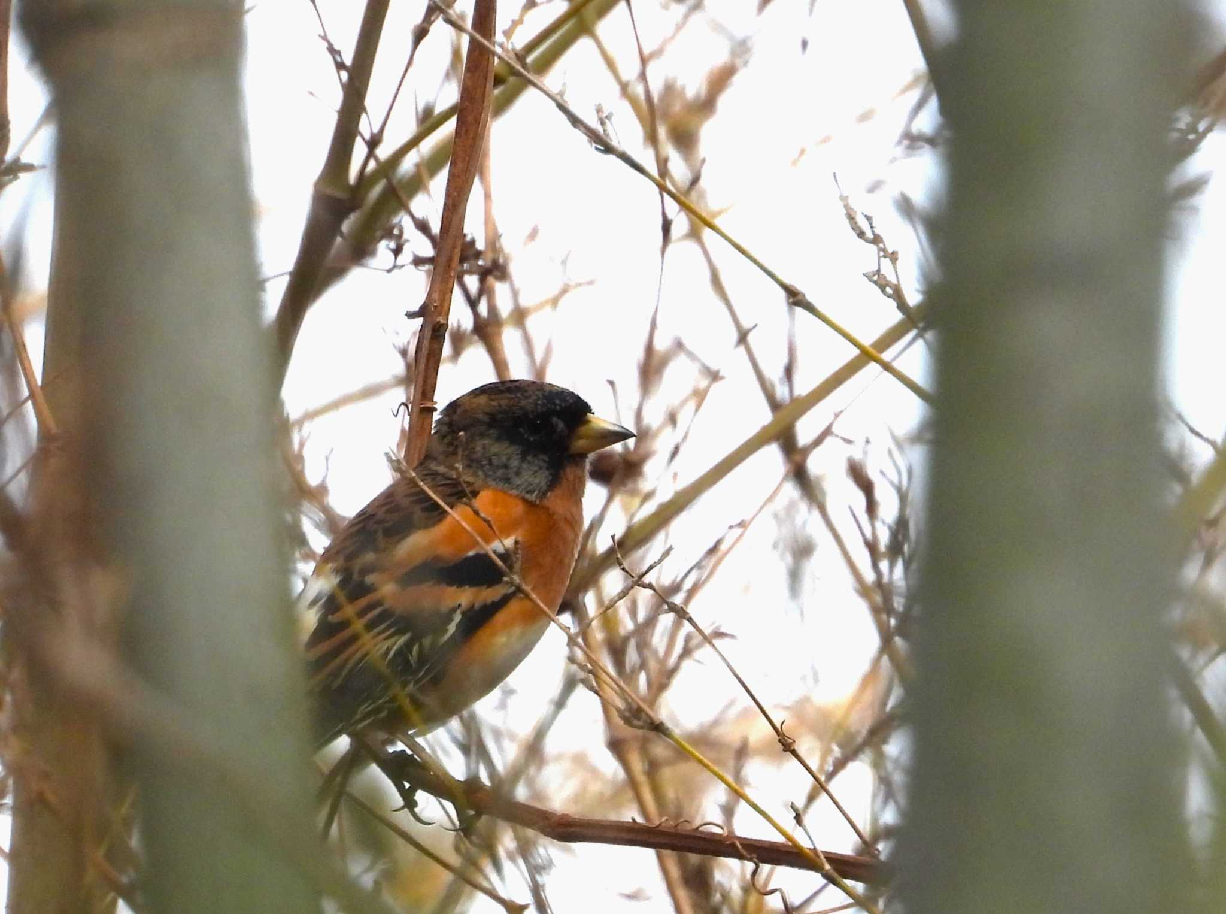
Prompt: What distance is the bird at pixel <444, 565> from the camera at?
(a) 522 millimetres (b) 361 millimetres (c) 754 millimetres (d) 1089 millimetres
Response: (a) 522 millimetres

